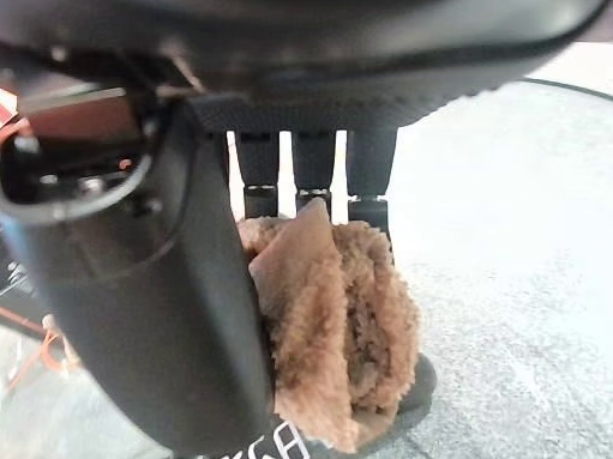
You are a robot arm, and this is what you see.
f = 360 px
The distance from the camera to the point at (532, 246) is fifty-four centimetres.
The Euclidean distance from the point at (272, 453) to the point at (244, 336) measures twelve centimetres.
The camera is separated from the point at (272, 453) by seventeen centimetres.
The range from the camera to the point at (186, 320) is six centimetres.
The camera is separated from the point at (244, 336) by eight centimetres.
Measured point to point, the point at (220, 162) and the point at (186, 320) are three centimetres apart.
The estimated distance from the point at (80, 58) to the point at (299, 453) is seventeen centimetres.
